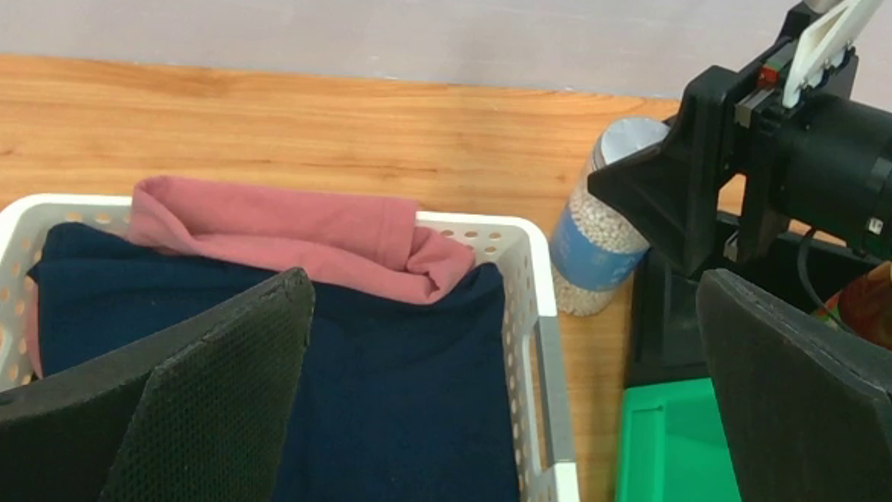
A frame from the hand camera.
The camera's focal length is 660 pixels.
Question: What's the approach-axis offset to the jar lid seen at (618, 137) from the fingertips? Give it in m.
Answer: roughly 0.180 meters

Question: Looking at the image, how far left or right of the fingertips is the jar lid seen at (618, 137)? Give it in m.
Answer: right 0.058 meters

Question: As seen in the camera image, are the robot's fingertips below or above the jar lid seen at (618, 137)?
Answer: below

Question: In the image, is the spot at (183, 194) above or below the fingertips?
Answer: above

